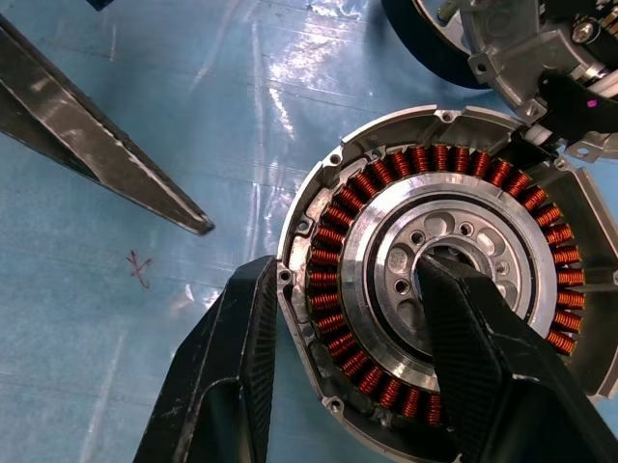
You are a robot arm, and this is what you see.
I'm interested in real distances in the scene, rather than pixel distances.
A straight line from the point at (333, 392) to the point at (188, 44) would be 13.8 cm long.
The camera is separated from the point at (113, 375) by 11.5 cm.
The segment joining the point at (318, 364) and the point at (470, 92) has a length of 12.2 cm.
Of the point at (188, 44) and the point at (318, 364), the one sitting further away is the point at (188, 44).
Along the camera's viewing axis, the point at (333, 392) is 10.4 cm out.
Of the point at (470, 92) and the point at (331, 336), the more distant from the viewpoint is the point at (470, 92).
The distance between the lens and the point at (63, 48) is 14.4 cm.
